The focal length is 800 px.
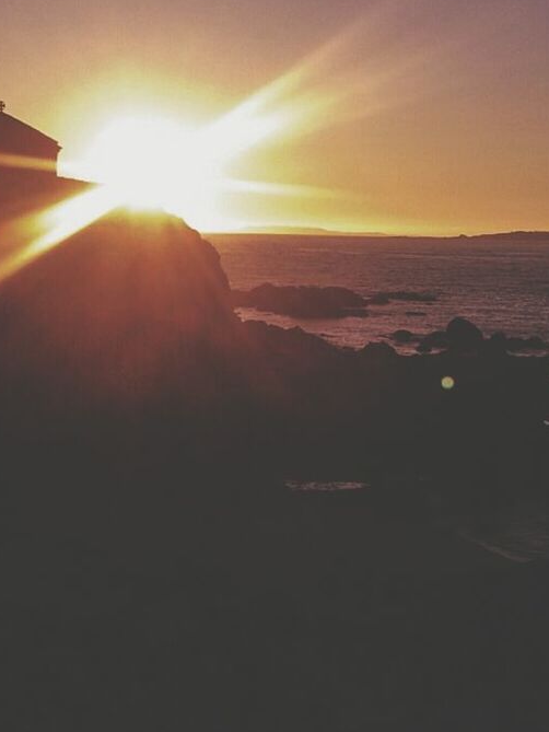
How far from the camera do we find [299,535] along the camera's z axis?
57.8 feet

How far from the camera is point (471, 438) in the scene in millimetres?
26925

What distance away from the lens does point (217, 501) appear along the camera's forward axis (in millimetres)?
19559

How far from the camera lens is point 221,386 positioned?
27.1 m

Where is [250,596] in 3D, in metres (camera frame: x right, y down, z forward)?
(-0.42, 4.02, 14.02)

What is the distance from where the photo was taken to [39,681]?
10.7 metres

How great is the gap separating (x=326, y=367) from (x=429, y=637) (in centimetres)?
2212

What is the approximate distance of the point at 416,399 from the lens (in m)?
31.5

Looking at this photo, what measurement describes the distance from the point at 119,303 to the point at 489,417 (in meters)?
13.9

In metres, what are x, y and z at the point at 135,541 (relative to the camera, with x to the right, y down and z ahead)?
(-2.87, 3.59, 16.41)

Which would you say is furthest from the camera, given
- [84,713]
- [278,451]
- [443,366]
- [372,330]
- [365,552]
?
[372,330]

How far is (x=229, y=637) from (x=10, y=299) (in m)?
13.2

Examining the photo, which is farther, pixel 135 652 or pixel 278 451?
pixel 278 451

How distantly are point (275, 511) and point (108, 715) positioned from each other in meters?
9.31

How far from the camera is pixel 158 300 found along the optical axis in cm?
2624

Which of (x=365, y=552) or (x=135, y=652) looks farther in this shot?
(x=365, y=552)

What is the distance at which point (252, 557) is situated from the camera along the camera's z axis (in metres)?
16.1

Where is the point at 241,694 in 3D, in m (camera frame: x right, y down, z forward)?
(-0.46, 4.43, 10.91)

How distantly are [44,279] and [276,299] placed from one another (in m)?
53.9

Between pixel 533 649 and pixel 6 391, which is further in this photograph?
pixel 6 391

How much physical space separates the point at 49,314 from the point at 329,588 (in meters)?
12.4

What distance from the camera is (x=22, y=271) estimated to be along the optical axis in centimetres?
2265

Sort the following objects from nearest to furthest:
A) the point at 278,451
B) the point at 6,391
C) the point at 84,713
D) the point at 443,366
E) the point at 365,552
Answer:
the point at 84,713
the point at 365,552
the point at 6,391
the point at 278,451
the point at 443,366
